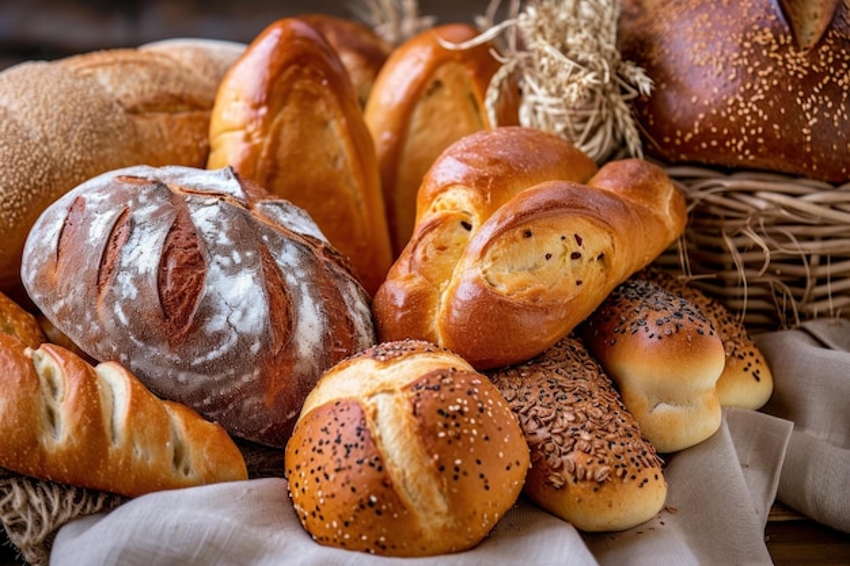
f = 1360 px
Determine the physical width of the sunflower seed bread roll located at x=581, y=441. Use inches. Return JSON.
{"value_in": 2.4}
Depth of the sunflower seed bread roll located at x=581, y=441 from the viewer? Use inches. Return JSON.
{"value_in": 26.1}
